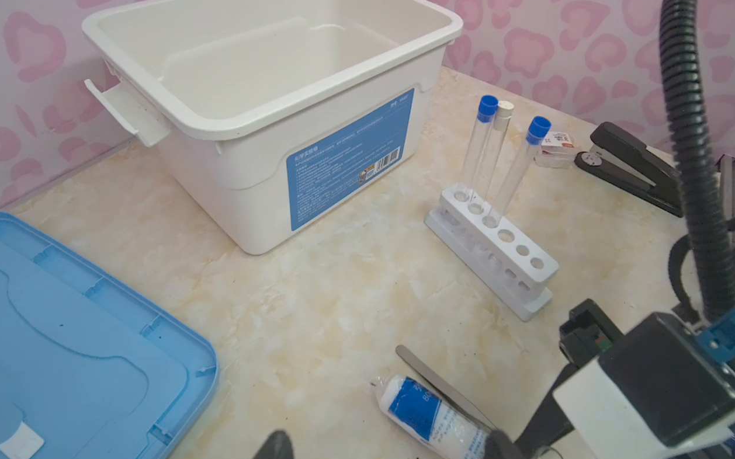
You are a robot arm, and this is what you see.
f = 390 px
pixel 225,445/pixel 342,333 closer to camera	pixel 225,445
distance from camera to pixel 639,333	12.4 cm
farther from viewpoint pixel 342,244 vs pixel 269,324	pixel 342,244
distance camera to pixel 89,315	36.7 cm
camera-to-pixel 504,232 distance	40.5 cm
